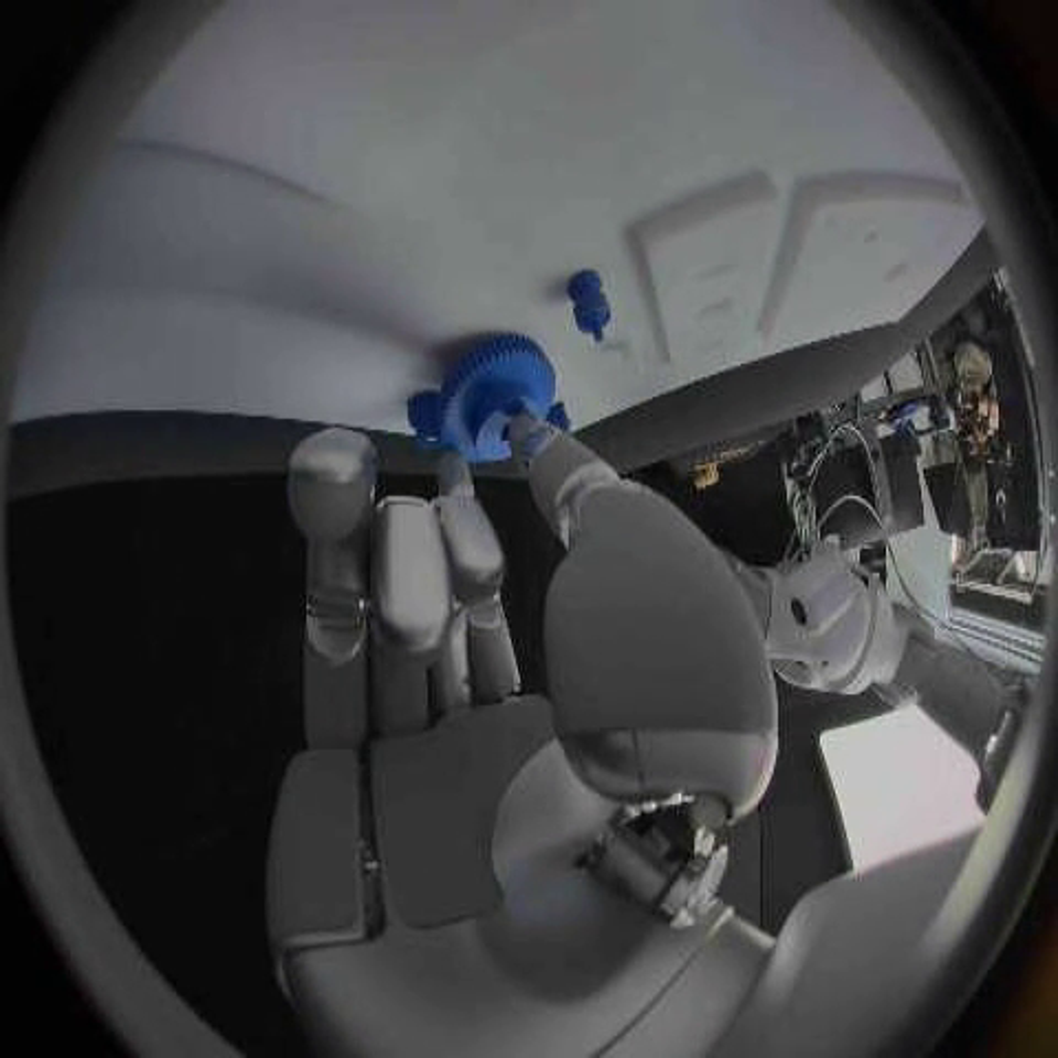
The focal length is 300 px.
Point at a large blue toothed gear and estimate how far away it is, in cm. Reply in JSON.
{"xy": [505, 375], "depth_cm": 12.8}
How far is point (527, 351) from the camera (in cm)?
12.2
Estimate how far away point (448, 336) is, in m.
0.113
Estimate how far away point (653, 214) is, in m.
0.070
